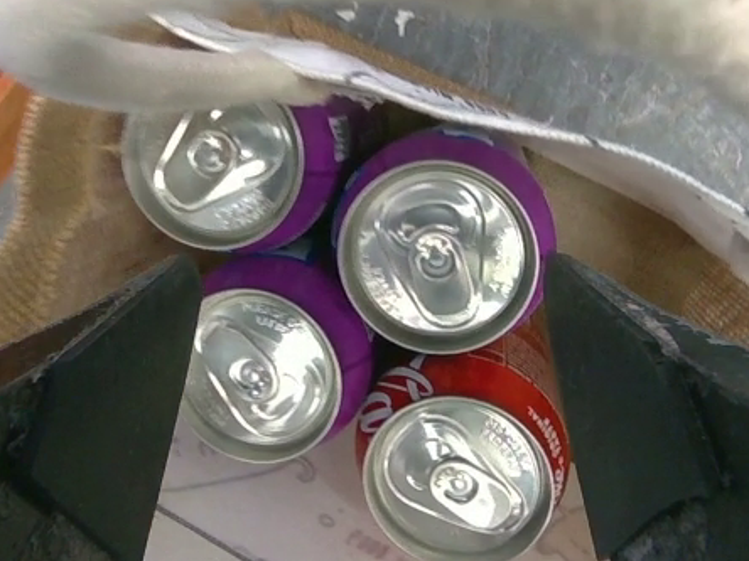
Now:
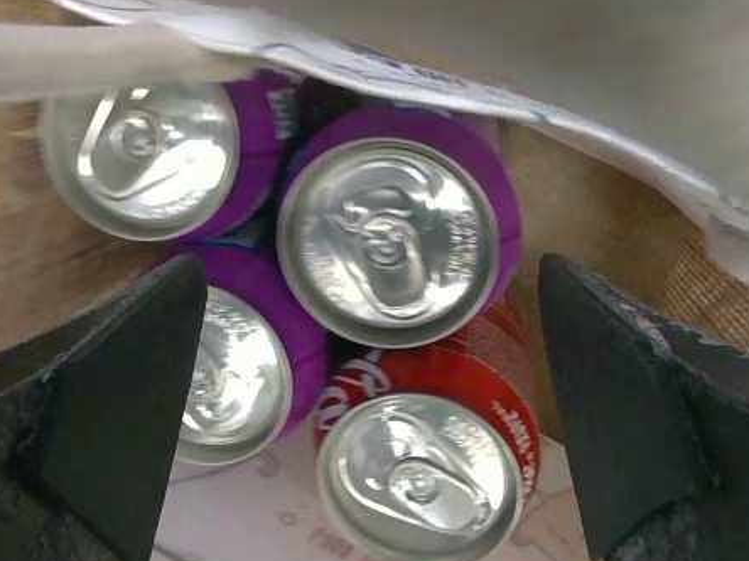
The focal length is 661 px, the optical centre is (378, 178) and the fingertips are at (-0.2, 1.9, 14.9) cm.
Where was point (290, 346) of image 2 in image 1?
[340, 352]
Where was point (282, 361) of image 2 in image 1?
[332, 366]
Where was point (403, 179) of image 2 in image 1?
[453, 198]
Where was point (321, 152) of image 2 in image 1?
[377, 173]
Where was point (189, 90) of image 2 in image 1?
[262, 112]
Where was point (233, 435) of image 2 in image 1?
[283, 435]
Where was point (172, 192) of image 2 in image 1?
[240, 206]
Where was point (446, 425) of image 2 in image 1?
[484, 428]
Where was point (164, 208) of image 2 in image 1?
[231, 220]
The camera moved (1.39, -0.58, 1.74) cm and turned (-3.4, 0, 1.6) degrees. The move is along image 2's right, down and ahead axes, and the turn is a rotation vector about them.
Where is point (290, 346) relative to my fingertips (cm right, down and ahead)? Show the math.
Match in image 1: (340, 352)
Lens distortion: small
Corrected for the turn = (340, 352) rotated by (3.4, 0, -1.6) degrees = (345, 312)
Disparity in x = 345 - 290 = 55 px
Pixels from centre = 345 - 378 = -33 px
Depth = (focal length * move right - pixels from centre * move ahead) / disparity = (661 * 1.39 - (-33) * 1.74) / 55 = (918.79 - (-57.42)) / 55 = 976.21 / 55 = 17.7 cm
Right of the camera = (x - centre x) * depth / focal length = (290 - 378) * 17.7 / 661 = -2.4 cm
Down from the camera = (y - centre y) * depth / focal length = (346 - 178) * 17.7 / 661 = 4.5 cm
Offset = (right, down, depth) - fingertips = (-2.4, 4.5, 17.7) - (-0.2, 1.9, 14.9) = (-2.2, 2.6, 2.8) cm
Would the fingertips close on that exact spot? no
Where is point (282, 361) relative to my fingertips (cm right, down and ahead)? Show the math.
Match in image 1: (332, 366)
Lens distortion: small
Corrected for the turn = (332, 366) rotated by (3.4, 0, -1.6) degrees = (337, 325)
Disparity in x = 337 - 282 = 55 px
Pixels from centre = 337 - 378 = -41 px
Depth = (focal length * move right - pixels from centre * move ahead) / disparity = (661 * 1.39 - (-41) * 1.74) / 55 = (918.79 - (-71.34)) / 55 = 990.13 / 55 = 18.0 cm
Right of the camera = (x - centre x) * depth / focal length = (282 - 378) * 18.0 / 661 = -2.6 cm
Down from the camera = (y - centre y) * depth / focal length = (361 - 178) * 18.0 / 661 = 5.0 cm
Offset = (right, down, depth) - fingertips = (-2.6, 5.0, 18.0) - (-0.2, 1.9, 14.9) = (-2.4, 3.1, 3.1) cm
Would the fingertips close on that exact spot? no
